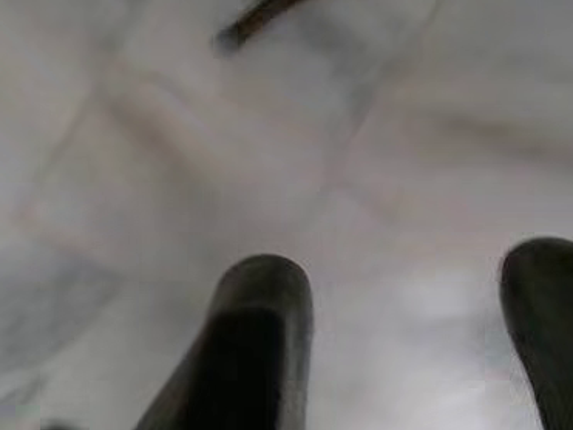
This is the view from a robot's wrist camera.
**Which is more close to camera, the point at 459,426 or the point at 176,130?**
The point at 459,426.

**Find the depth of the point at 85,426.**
25.4 inches.

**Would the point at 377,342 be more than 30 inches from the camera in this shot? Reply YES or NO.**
NO.

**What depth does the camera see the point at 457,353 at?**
24.2 inches.

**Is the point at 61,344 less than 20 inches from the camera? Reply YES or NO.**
NO.

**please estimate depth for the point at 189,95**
27.9 inches.

